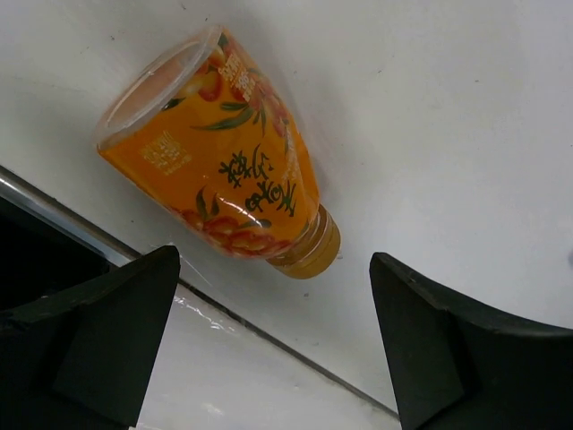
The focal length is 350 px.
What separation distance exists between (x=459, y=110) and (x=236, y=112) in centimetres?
13.7

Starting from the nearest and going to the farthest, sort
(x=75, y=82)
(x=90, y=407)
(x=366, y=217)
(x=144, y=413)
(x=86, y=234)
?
1. (x=90, y=407)
2. (x=75, y=82)
3. (x=86, y=234)
4. (x=366, y=217)
5. (x=144, y=413)

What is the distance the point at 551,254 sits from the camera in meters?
0.281

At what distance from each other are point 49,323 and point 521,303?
0.361 metres

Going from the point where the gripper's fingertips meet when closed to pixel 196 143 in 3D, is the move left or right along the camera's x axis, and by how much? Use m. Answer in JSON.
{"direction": "left", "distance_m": 0.021}

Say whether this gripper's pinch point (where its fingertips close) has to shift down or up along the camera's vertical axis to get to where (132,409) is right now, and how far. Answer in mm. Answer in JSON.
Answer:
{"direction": "down", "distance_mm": 43}

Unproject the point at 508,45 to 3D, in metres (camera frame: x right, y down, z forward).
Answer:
(0.111, -0.086, 0.173)

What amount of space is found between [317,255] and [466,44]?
125mm

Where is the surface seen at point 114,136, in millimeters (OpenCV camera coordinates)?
(-53, -25, 107)

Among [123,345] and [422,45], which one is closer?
[123,345]

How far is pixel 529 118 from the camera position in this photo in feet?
0.659

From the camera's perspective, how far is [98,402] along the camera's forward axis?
9.0cm

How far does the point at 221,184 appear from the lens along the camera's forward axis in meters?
0.117

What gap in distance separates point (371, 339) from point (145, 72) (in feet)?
0.854

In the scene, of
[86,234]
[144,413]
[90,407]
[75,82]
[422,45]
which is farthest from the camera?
[144,413]

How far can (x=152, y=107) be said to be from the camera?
0.103 meters

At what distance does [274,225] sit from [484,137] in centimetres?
14.6

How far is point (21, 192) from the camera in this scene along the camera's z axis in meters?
0.166

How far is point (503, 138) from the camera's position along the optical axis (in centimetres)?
20.5

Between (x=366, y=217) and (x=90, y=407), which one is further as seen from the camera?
(x=366, y=217)

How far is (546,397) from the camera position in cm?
5.3

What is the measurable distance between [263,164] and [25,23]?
10.5 centimetres

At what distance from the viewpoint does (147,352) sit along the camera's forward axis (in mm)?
120

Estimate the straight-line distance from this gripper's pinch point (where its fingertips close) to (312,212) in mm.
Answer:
26

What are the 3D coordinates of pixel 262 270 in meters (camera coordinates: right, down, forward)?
(-0.015, 0.034, 0.227)

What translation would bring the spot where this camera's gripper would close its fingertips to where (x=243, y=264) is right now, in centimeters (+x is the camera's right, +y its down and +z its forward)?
(-2.1, 1.2, 7.1)
